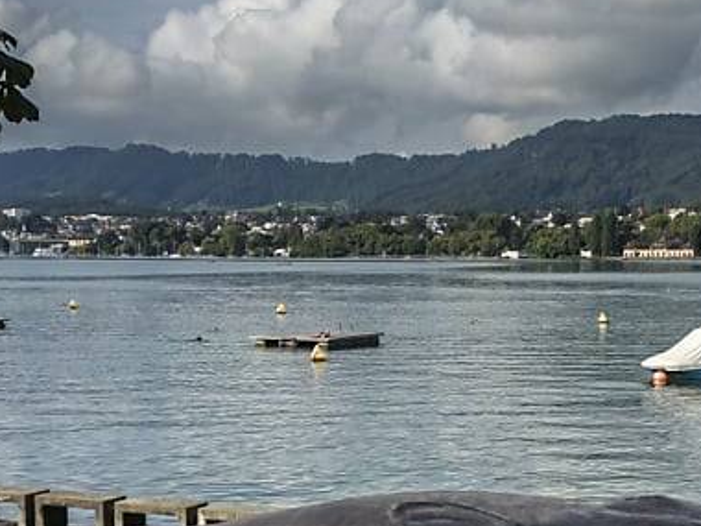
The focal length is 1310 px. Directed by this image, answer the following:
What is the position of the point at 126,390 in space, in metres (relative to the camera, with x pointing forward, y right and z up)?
(67.29, -11.29, -6.51)

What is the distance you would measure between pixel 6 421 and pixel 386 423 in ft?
52.9

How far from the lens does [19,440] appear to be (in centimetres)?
4997

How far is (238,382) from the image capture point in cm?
7003

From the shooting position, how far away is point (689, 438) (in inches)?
1850

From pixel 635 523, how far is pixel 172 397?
54.6 m

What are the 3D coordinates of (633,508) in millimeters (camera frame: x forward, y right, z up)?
(10358, 2296, -1990)

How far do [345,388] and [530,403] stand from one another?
11.5 m

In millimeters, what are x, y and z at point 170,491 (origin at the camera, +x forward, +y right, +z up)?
(38419, -5210, -6698)

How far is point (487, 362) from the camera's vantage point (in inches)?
3088

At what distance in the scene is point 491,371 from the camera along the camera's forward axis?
238ft

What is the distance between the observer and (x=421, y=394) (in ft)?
205

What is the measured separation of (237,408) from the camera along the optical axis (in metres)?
58.6

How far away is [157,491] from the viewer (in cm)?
3842

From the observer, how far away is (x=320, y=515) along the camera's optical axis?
1067cm
